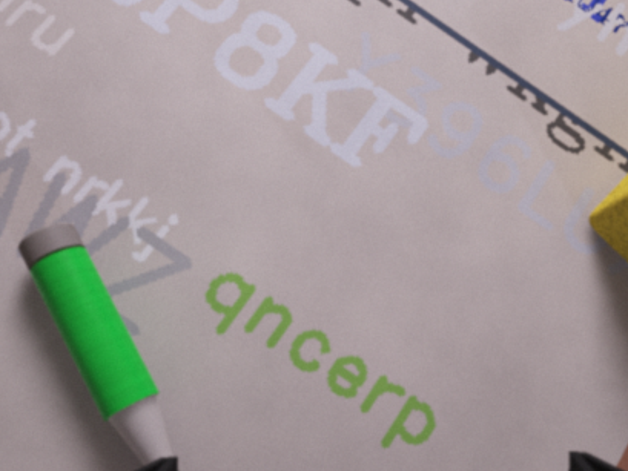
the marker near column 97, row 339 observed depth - 20 cm
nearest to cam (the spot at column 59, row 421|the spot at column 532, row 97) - The spot at column 59, row 421
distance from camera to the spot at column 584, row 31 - 25 cm
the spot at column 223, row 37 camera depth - 24 cm
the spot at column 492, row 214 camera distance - 23 cm
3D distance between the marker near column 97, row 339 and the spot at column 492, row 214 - 13 cm
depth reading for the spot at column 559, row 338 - 22 cm
